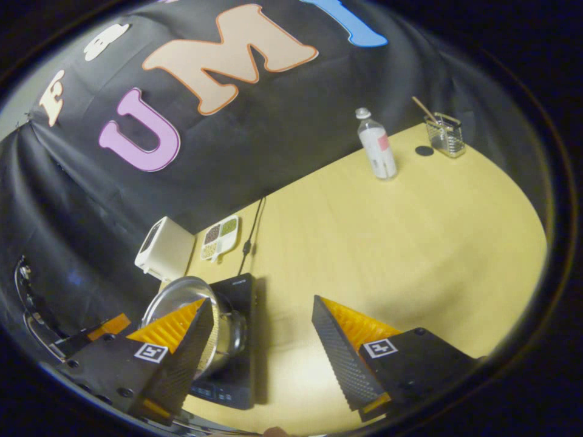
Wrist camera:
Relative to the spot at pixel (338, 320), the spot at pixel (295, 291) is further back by 10 in.
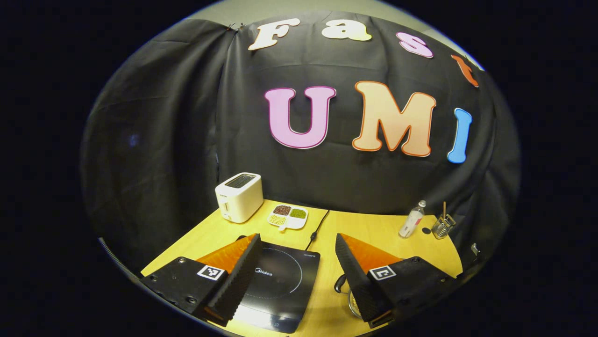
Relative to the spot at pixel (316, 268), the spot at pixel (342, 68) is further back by 4 in.
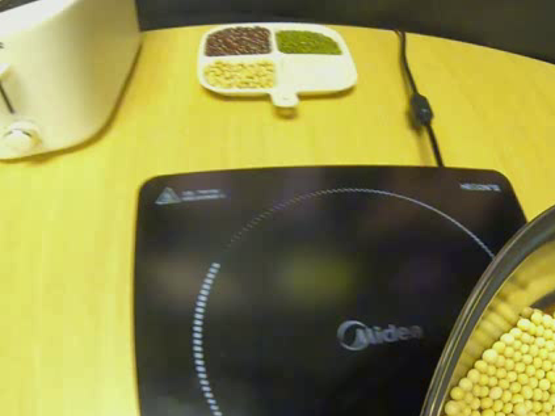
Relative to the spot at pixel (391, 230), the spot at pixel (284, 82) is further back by 5 in.
